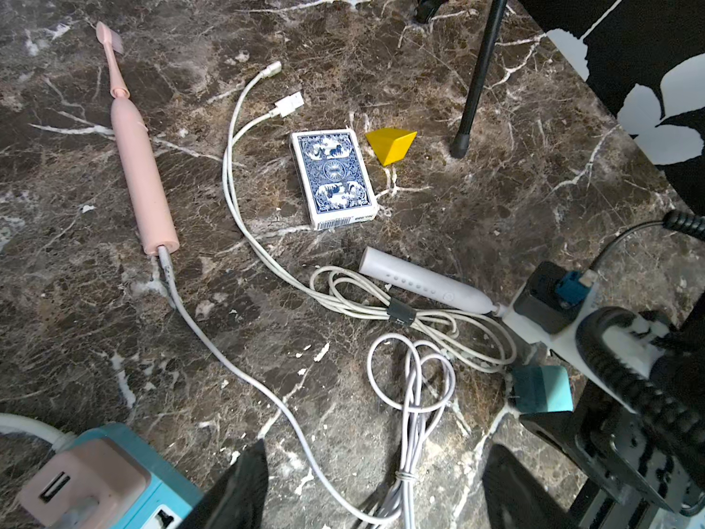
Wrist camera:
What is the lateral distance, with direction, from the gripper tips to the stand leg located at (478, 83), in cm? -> right by 11.2 centimetres
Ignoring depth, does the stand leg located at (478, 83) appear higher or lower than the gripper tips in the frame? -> higher
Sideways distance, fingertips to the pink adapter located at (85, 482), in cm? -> left by 14.0 centimetres
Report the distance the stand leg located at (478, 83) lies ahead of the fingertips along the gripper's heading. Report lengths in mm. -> 317 millimetres
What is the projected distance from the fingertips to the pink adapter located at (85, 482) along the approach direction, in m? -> 0.035 metres
